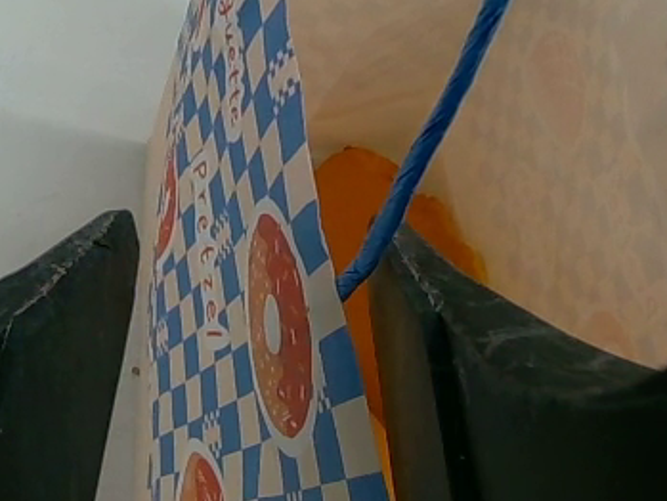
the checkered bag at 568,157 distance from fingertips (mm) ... 178
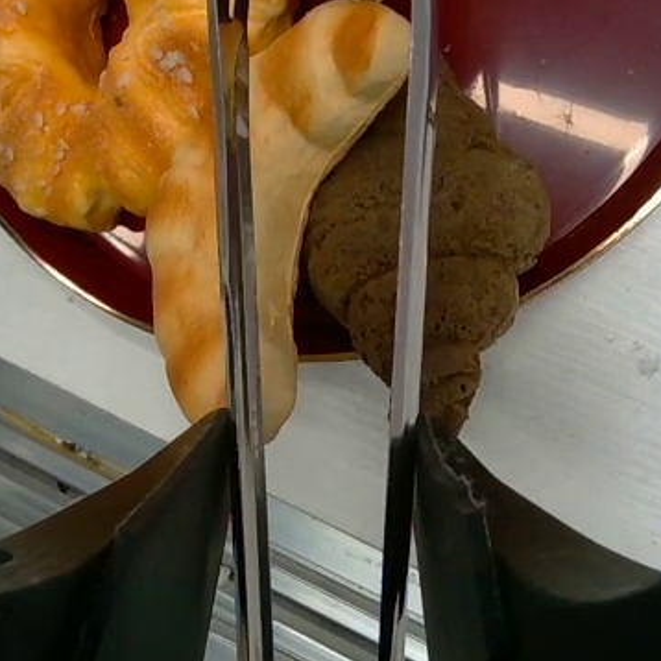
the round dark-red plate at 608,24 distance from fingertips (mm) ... 158
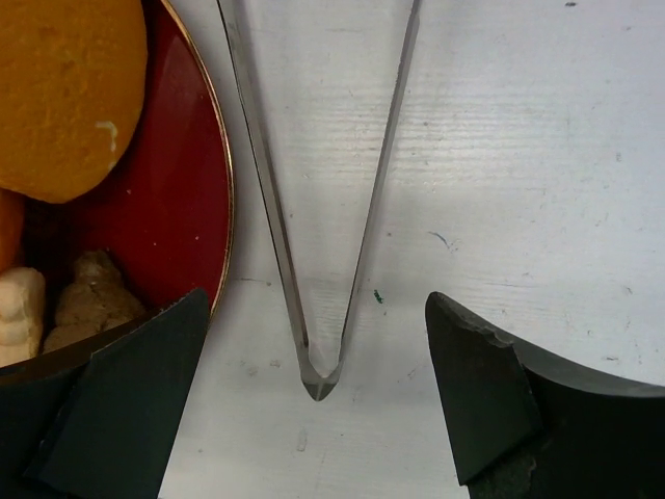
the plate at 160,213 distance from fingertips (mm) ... 129
